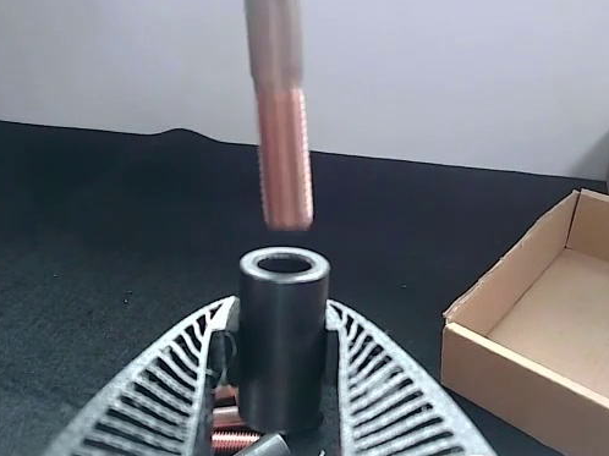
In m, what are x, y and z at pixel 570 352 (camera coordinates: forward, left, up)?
(0.289, -0.136, -0.064)

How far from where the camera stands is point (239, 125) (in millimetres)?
513

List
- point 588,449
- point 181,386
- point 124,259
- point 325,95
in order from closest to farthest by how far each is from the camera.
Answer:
point 181,386 → point 588,449 → point 124,259 → point 325,95

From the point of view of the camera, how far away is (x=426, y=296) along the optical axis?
33.3 centimetres

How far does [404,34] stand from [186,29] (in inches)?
7.34

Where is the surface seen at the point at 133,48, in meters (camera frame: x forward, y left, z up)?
(0.502, 0.155, 0.163)

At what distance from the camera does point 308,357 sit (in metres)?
0.122

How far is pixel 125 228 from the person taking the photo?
1.360 feet

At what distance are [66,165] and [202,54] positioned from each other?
0.163 m

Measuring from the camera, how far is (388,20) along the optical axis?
421 mm

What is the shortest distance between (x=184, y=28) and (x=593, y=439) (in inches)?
16.53

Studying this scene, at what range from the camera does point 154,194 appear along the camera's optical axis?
454mm

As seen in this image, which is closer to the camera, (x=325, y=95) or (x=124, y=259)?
(x=124, y=259)

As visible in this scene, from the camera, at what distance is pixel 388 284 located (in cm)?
34.5

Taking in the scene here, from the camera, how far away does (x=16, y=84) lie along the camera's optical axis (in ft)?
1.855

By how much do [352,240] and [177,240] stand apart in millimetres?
125

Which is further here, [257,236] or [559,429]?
[257,236]

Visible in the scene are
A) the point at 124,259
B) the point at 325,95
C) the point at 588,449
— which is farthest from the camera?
the point at 325,95

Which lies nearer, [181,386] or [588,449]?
[181,386]

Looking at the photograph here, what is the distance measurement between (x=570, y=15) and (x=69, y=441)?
16.20 inches

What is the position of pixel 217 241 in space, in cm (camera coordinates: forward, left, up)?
(39.3, 6.2, -1.0)

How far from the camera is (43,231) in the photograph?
41.6 cm

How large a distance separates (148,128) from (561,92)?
1.210 ft
